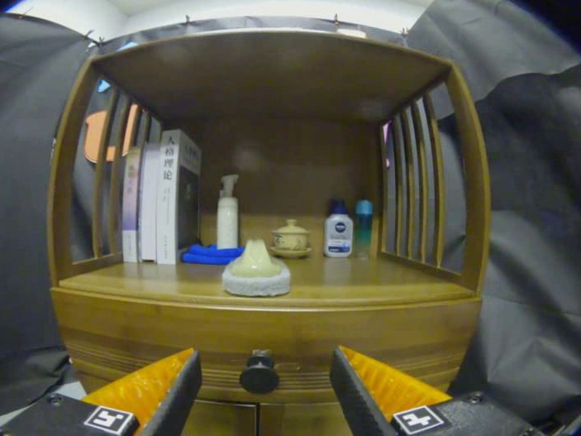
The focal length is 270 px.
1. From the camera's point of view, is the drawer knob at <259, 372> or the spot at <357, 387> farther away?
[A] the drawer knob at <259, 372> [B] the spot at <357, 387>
A
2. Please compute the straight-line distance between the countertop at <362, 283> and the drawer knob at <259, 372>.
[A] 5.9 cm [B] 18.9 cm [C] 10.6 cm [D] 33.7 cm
B
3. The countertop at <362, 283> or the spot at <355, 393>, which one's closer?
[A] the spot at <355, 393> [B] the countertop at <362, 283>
A
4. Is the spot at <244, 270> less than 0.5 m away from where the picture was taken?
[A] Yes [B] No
A
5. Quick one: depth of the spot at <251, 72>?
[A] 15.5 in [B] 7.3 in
A
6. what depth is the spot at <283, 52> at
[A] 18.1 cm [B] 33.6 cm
B
